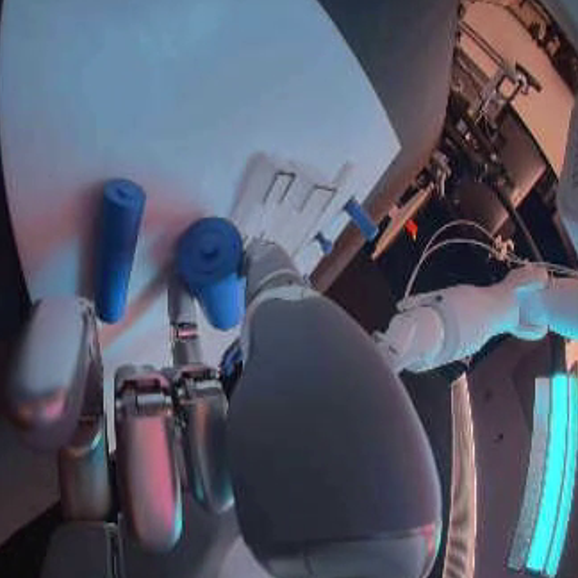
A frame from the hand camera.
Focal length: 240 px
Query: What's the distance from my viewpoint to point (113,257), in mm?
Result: It's 69 millimetres away.
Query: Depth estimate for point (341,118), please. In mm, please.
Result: I'd estimate 160 millimetres.
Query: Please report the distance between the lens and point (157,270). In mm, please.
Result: Looks like 116 millimetres.
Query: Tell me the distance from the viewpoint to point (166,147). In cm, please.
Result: It's roughly 7.8 centimetres from the lens.
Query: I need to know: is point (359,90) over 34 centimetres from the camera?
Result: No
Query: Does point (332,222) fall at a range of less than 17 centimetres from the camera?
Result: No
